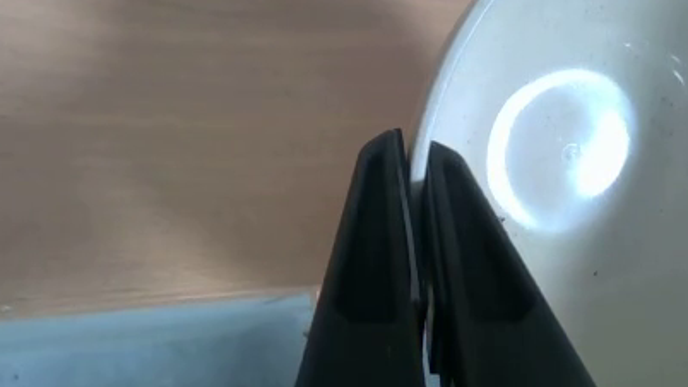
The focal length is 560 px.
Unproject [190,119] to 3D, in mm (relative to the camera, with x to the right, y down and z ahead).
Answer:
(-46, -22, 170)

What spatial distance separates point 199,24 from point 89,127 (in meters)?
0.050

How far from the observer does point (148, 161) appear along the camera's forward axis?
0.160 meters

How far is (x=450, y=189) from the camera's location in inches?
4.14

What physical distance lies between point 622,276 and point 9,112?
0.596 ft

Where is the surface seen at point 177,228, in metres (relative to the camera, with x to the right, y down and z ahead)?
(-0.046, 0.010, 0.157)

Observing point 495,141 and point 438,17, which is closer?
point 495,141

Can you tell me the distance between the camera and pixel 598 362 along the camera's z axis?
0.162 m

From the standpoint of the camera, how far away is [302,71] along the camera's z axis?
0.633 ft

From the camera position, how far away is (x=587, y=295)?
17.0cm

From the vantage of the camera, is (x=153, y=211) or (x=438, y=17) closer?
(x=153, y=211)

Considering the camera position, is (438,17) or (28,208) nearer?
(28,208)

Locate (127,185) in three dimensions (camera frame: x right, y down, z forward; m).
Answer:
(-0.059, -0.002, 0.156)

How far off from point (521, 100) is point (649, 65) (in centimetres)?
4.1

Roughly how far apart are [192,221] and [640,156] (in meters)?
0.138

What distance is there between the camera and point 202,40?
0.181 m

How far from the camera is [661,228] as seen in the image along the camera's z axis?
0.171 m

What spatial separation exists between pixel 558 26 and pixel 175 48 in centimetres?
11.4

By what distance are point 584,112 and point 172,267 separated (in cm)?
12.8

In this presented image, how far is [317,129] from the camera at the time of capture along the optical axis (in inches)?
7.38

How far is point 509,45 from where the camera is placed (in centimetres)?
14.7
